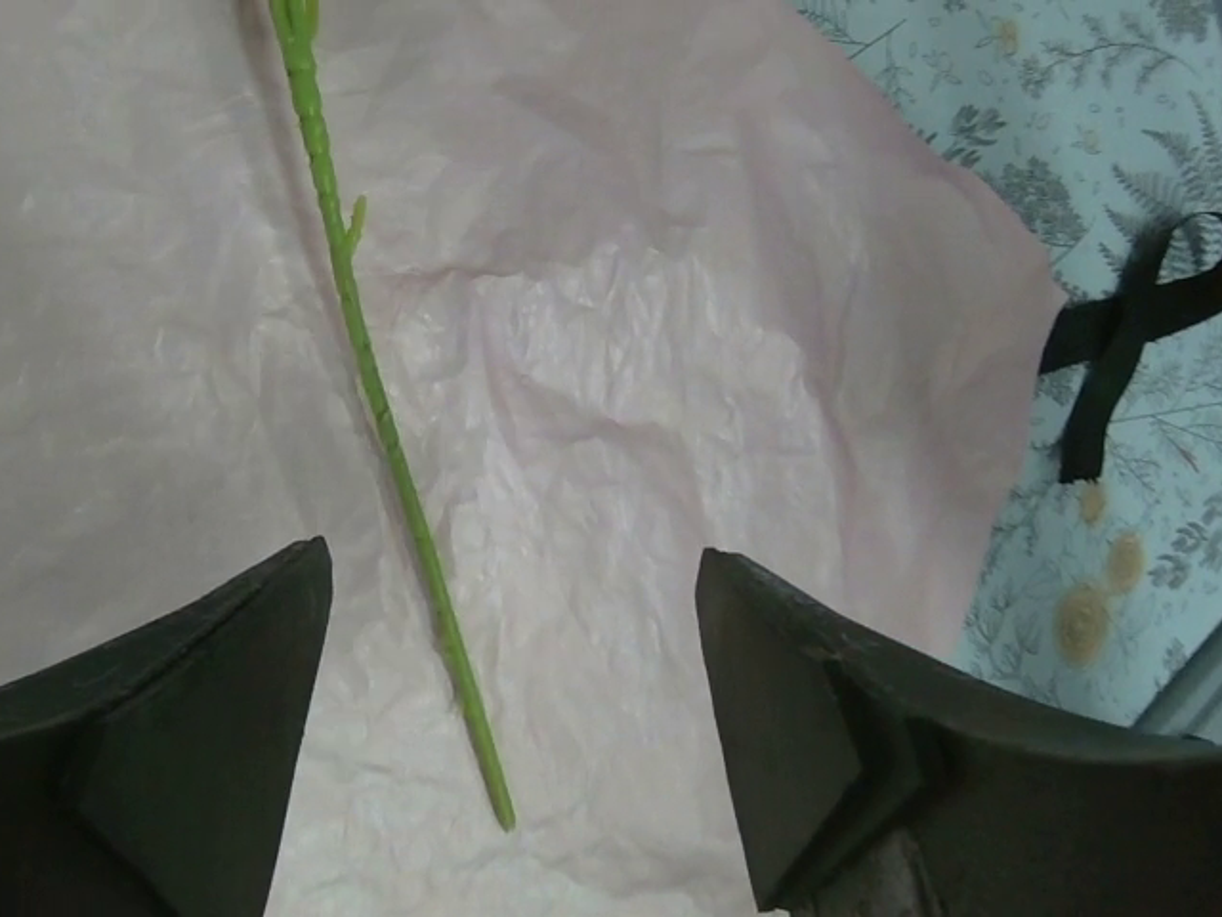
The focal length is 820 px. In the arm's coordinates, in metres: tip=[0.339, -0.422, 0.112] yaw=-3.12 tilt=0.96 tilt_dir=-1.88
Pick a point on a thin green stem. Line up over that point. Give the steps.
Thin green stem: at (298, 56)
Going straight down, the gripper lands at: (382, 538)
Gap right in the picture ≈ -0.028 m
Gap up in the picture ≈ 0.120 m
Picture right, in the arm's axes = (cos(yaw), sin(yaw)) = (cos(-3.12), sin(-3.12)) = (-1.000, -0.022)
Picture up, in the arm's axes = (-sin(yaw), cos(yaw)) = (0.022, -1.000)
Move = gap right · picture right + gap up · picture up = -0.028 · (-1.000, -0.022) + 0.120 · (0.022, -1.000) = (0.031, -0.119) m
Goal = tip + move = (0.339, -0.422) + (0.031, -0.119) = (0.370, -0.541) m
Distance to move = √(0.031² + (-0.119)²) = 0.123 m
Lined up to begin with (within 0.02 m)? 0.123 ≥ 0.02, so no
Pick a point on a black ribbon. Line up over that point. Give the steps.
Black ribbon: at (1102, 333)
Going straight down, the gripper lands at: (382, 538)
Gap right in the picture ≈ 0.324 m
Gap up in the picture ≈ 0.083 m
Picture right, in the arm's axes = (cos(yaw), sin(yaw)) = (cos(-3.12), sin(-3.12)) = (-1.000, -0.022)
Picture up, in the arm's axes = (-sin(yaw), cos(yaw)) = (0.022, -1.000)
Move = gap right · picture right + gap up · picture up = 0.324 · (-1.000, -0.022) + 0.083 · (0.022, -1.000) = (-0.322, -0.090) m
Goal = tip + move = (0.339, -0.422) + (-0.322, -0.090) = (0.017, -0.512) m
Distance to move = √((-0.322)² + (-0.090)²) = 0.334 m
Lined up to begin with (within 0.02 m)? 0.334 ≥ 0.02, so no
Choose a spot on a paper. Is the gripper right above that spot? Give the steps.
Paper: at (709, 304)
Going straight down, the gripper lands at: (382, 538)
Gap right in the picture ≈ 0.104 m
Gap up in the picture ≈ 0.074 m
Picture right, in the arm's axes = (cos(yaw), sin(yaw)) = (cos(-3.12), sin(-3.12)) = (-1.000, -0.022)
Picture up, in the arm's axes = (-sin(yaw), cos(yaw)) = (0.022, -1.000)
Move = gap right · picture right + gap up · picture up = 0.104 · (-1.000, -0.022) + 0.074 · (0.022, -1.000) = (-0.102, -0.076) m
Goal = tip + move = (0.339, -0.422) + (-0.102, -0.076) = (0.237, -0.498) m
Distance to move = √((-0.102)² + (-0.076)²) = 0.127 m
Lined up (within 0.02 m)? 0.127 ≥ 0.02, so no
